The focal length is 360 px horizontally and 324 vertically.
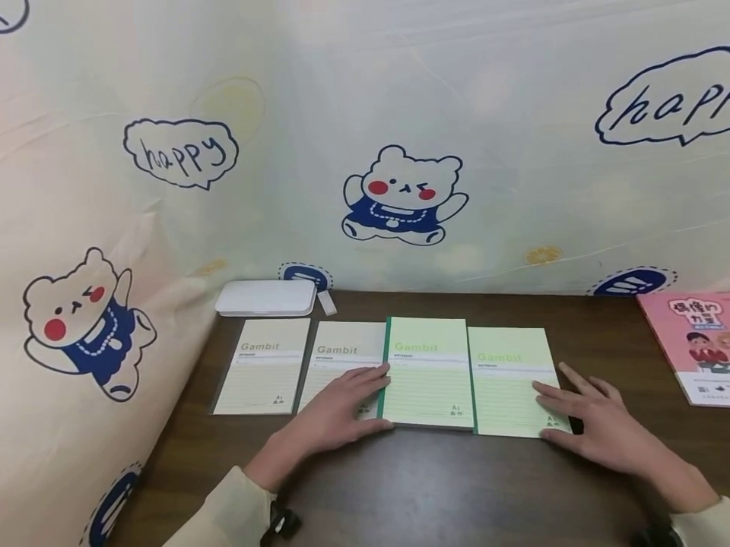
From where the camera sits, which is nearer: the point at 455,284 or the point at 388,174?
the point at 388,174

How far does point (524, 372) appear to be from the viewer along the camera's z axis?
0.599 metres

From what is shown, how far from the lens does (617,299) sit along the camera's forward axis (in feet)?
2.301

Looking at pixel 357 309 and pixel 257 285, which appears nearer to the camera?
pixel 357 309

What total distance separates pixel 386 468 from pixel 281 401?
8.22 inches

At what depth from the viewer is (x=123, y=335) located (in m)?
0.537

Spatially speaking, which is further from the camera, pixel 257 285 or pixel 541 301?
pixel 257 285

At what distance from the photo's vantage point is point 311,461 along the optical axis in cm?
55.5

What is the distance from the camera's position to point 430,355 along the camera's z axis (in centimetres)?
61.7

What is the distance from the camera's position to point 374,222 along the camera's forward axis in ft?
1.937

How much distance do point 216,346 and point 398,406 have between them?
39.1 cm

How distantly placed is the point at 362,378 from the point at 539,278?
1.289 feet

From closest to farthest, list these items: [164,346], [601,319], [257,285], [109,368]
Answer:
[109,368] → [164,346] → [601,319] → [257,285]

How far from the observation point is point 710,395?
542mm

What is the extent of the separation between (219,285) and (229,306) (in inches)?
2.12

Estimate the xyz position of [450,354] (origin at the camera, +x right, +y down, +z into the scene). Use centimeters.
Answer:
(14.9, 15.5, 61.6)

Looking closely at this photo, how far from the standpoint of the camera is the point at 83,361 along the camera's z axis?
453 millimetres

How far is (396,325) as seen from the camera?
666 mm

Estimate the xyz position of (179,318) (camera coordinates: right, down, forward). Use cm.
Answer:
(-34.5, 9.2, 67.6)

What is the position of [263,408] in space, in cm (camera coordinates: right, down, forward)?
(-17.1, 25.3, 61.1)

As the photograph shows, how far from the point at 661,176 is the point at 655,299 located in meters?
0.341

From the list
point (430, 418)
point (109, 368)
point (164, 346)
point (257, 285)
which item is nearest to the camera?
point (109, 368)

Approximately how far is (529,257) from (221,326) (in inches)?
24.72
